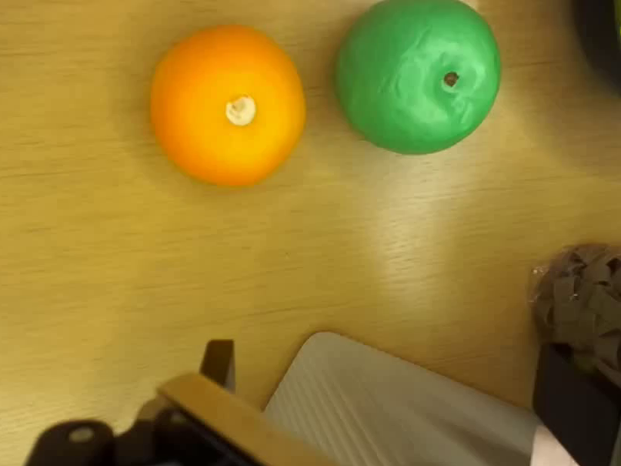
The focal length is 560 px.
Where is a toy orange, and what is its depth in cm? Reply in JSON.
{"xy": [228, 102], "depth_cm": 26.0}
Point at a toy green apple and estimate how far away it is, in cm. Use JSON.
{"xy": [417, 58], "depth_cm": 25.7}
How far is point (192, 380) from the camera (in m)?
0.123
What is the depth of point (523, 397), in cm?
44.1
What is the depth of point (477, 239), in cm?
38.1
